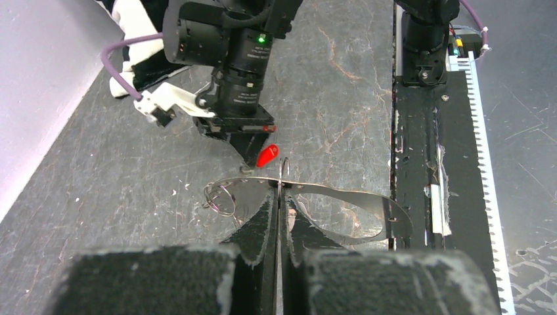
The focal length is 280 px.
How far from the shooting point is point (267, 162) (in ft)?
1.51

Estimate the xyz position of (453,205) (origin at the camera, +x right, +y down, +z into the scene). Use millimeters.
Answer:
(229, 64, 379)

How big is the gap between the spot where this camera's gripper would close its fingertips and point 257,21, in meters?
0.21

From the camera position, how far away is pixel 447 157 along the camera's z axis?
16.22 inches

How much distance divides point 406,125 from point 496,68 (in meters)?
0.19

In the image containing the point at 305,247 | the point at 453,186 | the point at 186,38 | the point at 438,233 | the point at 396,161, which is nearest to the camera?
the point at 305,247

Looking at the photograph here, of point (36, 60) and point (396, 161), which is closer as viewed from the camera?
point (396, 161)

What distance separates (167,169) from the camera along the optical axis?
0.52 m

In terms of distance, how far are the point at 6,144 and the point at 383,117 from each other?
2.398ft

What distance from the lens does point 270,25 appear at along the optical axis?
0.960 feet

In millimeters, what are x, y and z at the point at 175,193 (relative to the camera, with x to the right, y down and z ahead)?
(-184, 61, 485)

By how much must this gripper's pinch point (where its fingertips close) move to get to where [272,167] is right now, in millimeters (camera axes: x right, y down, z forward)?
(-15, -4, 321)

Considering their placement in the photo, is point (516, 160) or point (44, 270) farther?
point (44, 270)

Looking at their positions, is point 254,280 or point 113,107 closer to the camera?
point 254,280

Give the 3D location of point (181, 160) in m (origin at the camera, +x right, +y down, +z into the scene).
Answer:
(-0.185, 0.004, 0.518)

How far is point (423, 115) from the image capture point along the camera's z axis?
457 mm

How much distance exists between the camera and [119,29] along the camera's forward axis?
0.80 metres

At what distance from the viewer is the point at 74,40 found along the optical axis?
2.244 feet

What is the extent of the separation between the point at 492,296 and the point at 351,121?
0.984 feet

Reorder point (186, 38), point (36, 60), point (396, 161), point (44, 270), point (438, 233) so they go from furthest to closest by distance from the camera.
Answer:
point (36, 60)
point (44, 270)
point (396, 161)
point (438, 233)
point (186, 38)

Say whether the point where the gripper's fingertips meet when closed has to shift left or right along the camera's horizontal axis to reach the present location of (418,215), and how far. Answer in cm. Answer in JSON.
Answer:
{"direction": "right", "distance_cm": 18.6}

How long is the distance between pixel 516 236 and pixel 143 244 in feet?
1.72

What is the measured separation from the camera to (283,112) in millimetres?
522

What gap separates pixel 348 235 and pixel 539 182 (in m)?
0.26

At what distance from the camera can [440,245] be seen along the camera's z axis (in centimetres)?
36.0

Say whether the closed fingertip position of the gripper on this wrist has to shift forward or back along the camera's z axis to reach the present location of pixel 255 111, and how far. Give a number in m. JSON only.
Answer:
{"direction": "forward", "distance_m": 0.222}

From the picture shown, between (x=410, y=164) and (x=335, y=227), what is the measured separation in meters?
0.15
